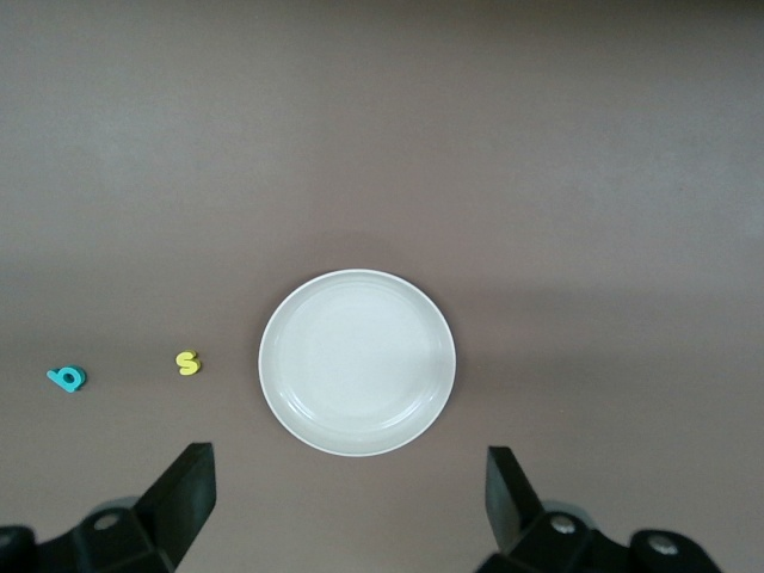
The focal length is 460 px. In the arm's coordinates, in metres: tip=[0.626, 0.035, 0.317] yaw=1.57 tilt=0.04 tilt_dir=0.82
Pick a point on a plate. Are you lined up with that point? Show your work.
Plate: at (356, 363)
Spot straight below the gripper: (361, 302)
Error right in the picture: about -0.006 m
Error up in the picture: about -0.065 m
Picture right, in the arm's axes = (cos(yaw), sin(yaw)) = (cos(1.57), sin(1.57)) = (0.001, 1.000)
Picture up, in the arm's axes = (-sin(yaw), cos(yaw)) = (-1.000, 0.001)
Move = error right * picture right + error up * picture up = -0.006 * (0.001, 1.000) + (-0.065) * (-1.000, 0.001) = (0.065, -0.006) m
Goal = tip + move = (0.626, 0.035) + (0.065, -0.006) = (0.691, 0.029) m
Distance to move = sqrt(0.065^2 + (-0.006)^2) = 0.065 m
Lined up (within 0.02 m)? 0.065 >= 0.02, so no
